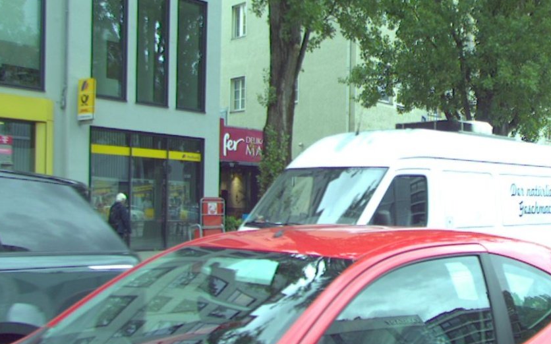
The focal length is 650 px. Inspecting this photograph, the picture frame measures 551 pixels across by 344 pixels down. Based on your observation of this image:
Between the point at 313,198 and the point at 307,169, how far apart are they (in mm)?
655

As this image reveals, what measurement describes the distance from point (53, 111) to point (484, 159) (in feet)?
44.6

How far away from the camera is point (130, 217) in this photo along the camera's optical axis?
64.5ft

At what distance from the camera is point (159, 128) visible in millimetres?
20225

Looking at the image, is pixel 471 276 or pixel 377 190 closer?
pixel 377 190

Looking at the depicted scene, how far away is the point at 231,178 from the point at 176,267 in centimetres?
2517

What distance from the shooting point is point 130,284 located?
2.87 metres

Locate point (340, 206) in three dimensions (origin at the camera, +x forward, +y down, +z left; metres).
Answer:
(7.97, 0.41, -0.79)

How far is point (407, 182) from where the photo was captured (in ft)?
23.5

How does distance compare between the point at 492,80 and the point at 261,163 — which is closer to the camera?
the point at 261,163

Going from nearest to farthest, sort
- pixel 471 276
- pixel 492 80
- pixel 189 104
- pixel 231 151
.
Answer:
pixel 471 276, pixel 492 80, pixel 189 104, pixel 231 151

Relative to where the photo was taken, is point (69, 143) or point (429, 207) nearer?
point (429, 207)

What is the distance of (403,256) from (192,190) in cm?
1641

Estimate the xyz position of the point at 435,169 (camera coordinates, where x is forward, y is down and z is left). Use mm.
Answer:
(7003, -23, -1714)

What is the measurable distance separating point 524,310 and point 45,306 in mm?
6464

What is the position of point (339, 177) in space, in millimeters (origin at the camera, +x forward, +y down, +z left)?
(8127, 69, -791)

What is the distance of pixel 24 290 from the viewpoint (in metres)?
3.67

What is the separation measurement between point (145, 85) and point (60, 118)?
4.26 m

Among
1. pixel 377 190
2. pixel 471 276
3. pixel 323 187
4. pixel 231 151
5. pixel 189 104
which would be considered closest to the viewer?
pixel 377 190

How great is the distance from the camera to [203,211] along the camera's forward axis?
1341cm

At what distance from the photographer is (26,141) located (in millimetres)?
19617

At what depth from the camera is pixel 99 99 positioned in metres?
18.9

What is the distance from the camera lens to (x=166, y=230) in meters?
20.4
